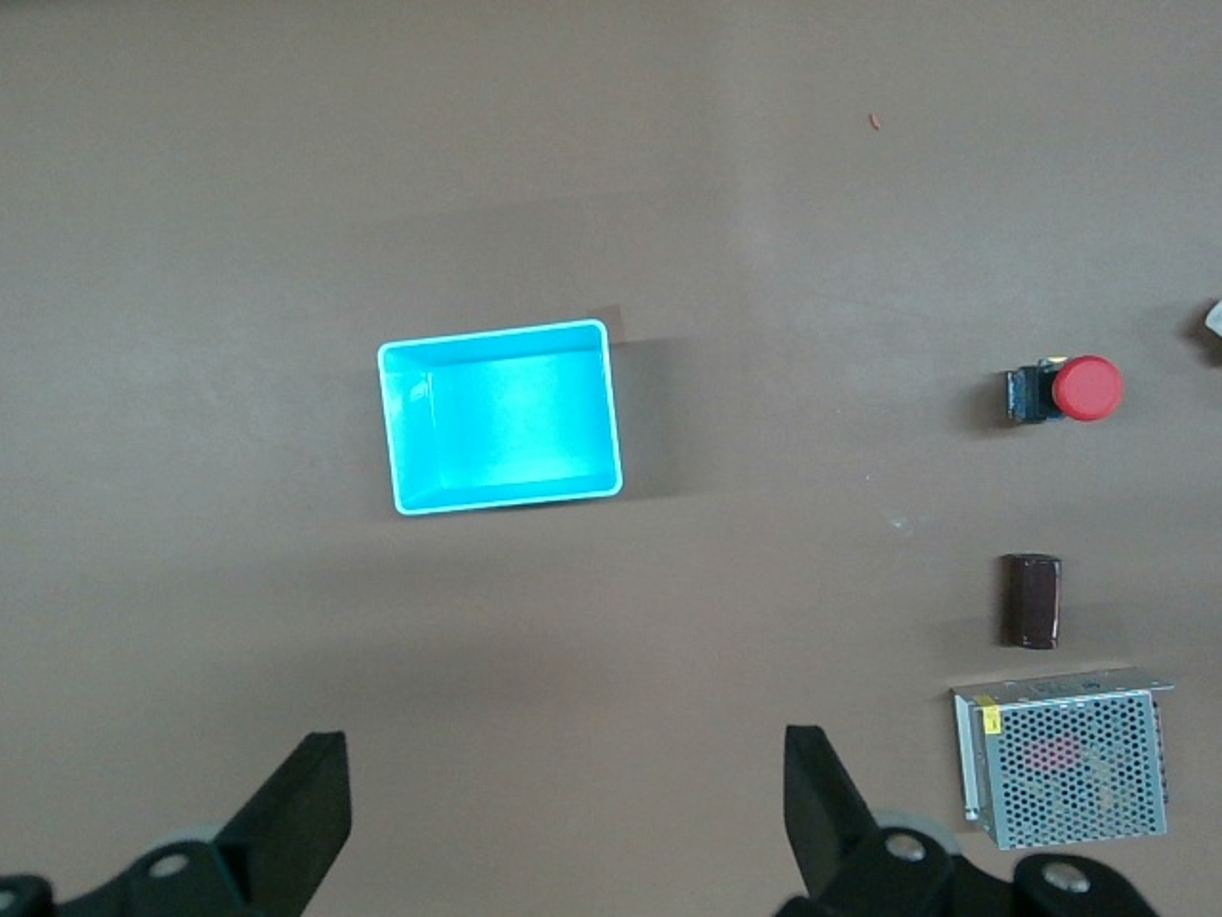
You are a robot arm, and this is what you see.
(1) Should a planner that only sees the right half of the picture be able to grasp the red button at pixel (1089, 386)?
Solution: Yes
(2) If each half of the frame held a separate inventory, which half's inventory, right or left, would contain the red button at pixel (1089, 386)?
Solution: Right
